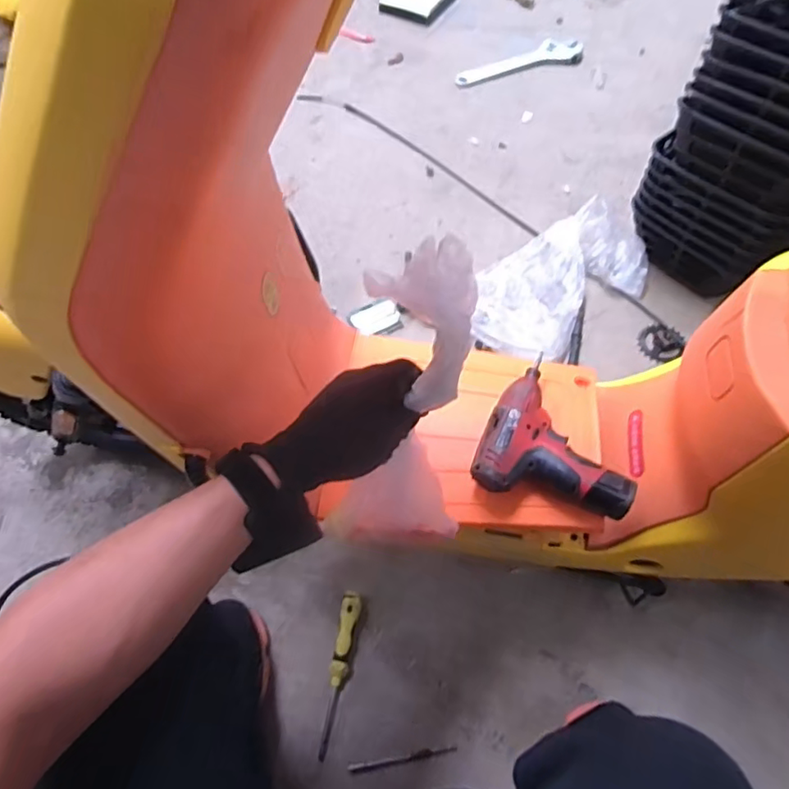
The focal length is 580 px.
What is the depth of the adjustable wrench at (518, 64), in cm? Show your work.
Opposite edges: (456, 75), (583, 48)
Physical span parallel to the image plane ≈ 33.3 cm
Span in the image = √((583 - 456)² + (75 - 48)²) = 130 px
Distance from the camera = focal length · physical span / span in the image = 580 · 33.3 / 130 = 148.6 cm
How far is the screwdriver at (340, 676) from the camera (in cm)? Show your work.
Opposite edges: (353, 591), (322, 762)
Physical span parallel to the image plane ≈ 23.6 cm
Span in the image = √((353 - 322)² + (762 - 591)²) = 174 px
Distance from the camera = focal length · physical span / span in the image = 580 · 23.6 / 174 = 78.7 cm
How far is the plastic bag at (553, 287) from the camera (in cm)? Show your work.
Opposite edges: (480, 342), (638, 236)
Physical span parallel to the image plane ≈ 35.7 cm
Span in the image = √((638 - 480)² + (342 - 236)²) = 190 px
Distance from the camera = focal length · physical span / span in the image = 580 · 35.7 / 190 = 109.0 cm
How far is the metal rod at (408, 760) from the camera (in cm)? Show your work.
Opposite edges: (347, 770), (456, 748)
Physical span parallel to the image plane ≈ 14.3 cm
Span in the image = √((456 - 347)² + (770 - 748)²) = 111 px
Distance from the camera = focal length · physical span / span in the image = 580 · 14.3 / 111 = 74.7 cm
